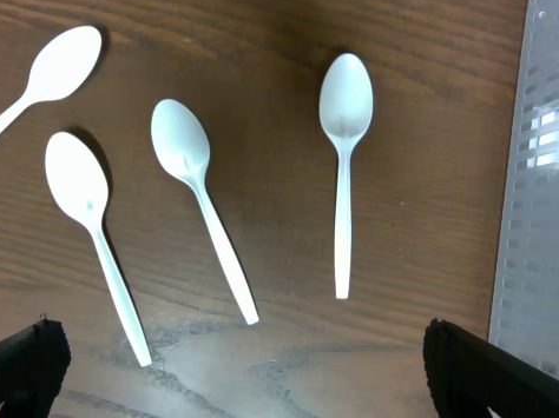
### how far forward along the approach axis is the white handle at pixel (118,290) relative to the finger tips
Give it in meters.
The white handle at pixel (118,290): 0.141m.

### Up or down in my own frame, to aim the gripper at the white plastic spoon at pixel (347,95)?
Move the gripper up.

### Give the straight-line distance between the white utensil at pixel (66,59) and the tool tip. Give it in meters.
0.248m, roughly.

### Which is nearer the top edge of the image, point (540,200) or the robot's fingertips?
Point (540,200) is nearer the top of the image than the robot's fingertips.

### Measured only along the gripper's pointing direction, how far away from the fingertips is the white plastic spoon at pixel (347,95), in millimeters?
Approx. 200mm.

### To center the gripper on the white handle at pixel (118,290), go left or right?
I'm going with left.

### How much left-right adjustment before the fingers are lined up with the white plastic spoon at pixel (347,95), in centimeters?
Something like 7.3cm to the right.

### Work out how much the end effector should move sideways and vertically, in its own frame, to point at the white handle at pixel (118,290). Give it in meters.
Move the gripper 0.085m to the left and 0.096m down.

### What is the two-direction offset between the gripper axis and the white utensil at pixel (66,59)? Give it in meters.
Move 0.121m to the left and 0.048m up.

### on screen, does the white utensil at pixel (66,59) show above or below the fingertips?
The white utensil at pixel (66,59) appears above the fingertips in the photo.

